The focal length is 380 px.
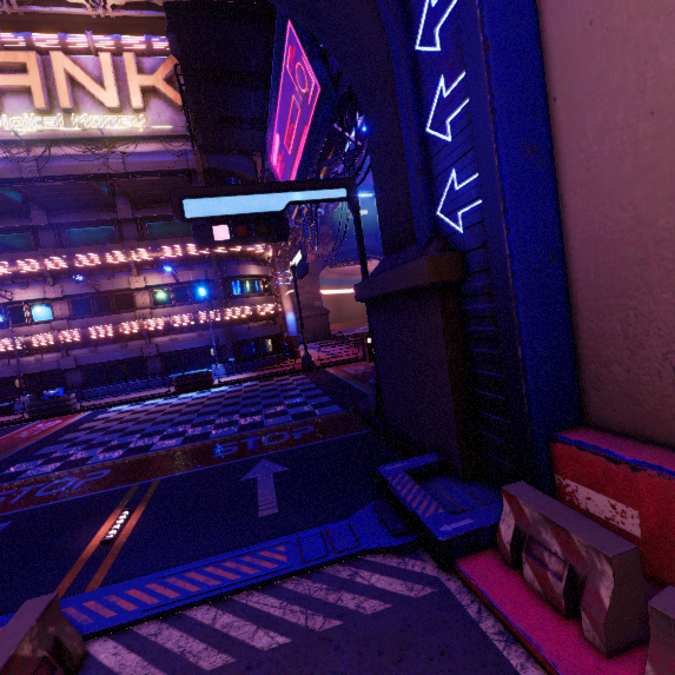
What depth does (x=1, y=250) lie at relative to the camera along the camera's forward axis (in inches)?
976

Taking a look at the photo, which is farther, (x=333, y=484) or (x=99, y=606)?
(x=333, y=484)

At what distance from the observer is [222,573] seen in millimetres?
5320

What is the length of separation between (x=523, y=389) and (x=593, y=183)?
2.65 m

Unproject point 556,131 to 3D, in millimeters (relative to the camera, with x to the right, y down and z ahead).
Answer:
(2841, -2669, 4814)

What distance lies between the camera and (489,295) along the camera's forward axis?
222 inches

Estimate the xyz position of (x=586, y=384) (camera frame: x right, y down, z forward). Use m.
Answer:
(3.34, 0.63, 5.01)

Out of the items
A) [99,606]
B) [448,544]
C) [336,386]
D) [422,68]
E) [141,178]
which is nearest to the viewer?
[448,544]

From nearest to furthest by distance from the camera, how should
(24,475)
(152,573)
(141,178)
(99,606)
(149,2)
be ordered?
1. (99,606)
2. (152,573)
3. (24,475)
4. (141,178)
5. (149,2)

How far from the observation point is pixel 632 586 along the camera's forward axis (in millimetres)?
3255

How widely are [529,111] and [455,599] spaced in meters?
6.04

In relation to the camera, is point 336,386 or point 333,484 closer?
point 333,484

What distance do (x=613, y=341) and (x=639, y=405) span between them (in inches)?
31.5

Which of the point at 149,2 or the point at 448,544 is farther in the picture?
the point at 149,2

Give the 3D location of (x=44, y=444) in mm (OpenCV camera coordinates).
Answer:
(-11609, 4245, 15183)

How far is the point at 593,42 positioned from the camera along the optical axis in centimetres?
420

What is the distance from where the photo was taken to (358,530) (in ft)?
19.0

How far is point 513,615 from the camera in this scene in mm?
3810

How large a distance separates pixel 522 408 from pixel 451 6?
19.1ft

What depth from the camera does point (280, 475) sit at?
28.1ft

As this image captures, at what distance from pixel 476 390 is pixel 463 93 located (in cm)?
460

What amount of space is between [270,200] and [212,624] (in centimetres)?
977

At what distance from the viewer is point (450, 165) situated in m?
6.10
